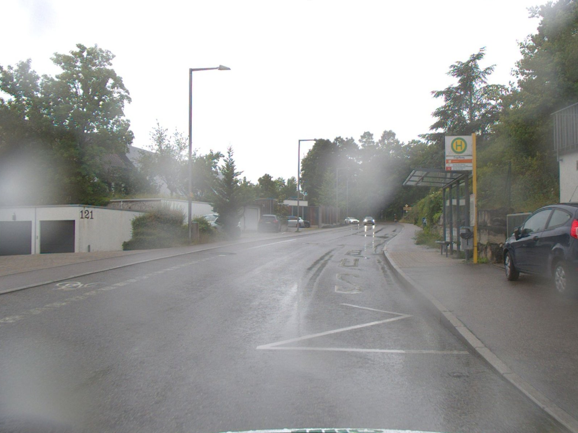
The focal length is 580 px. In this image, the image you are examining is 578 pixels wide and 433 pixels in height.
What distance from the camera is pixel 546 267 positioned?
975cm

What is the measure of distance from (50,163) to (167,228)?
55.4 feet

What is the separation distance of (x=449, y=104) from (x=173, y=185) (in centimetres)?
2748

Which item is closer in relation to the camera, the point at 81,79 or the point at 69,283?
the point at 69,283

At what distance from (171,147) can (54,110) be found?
904 cm

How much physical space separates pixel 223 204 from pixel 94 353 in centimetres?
2791

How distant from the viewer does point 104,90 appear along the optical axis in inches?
1466

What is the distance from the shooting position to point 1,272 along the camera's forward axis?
13.8m

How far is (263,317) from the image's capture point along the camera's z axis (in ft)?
28.8

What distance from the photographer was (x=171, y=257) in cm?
2011

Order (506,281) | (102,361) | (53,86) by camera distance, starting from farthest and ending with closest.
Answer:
(53,86) > (506,281) > (102,361)

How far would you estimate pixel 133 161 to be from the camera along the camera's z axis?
42598 mm

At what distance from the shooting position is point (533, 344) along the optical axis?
21.2ft

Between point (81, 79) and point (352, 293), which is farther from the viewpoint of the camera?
point (81, 79)

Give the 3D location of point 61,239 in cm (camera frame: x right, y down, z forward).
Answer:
(-1181, 113, 3062)

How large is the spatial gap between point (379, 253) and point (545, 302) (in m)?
15.8

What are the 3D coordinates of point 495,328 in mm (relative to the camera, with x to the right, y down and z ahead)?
(2618, 1355, 7330)

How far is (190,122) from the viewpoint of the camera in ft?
91.2

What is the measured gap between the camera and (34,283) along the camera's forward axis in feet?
39.7

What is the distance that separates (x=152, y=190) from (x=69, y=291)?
1265 inches

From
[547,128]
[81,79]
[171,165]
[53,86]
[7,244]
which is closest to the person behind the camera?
[547,128]

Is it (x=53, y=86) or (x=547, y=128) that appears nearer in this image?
(x=547, y=128)

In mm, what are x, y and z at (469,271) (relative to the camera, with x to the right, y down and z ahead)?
(4168, 1217, 13383)
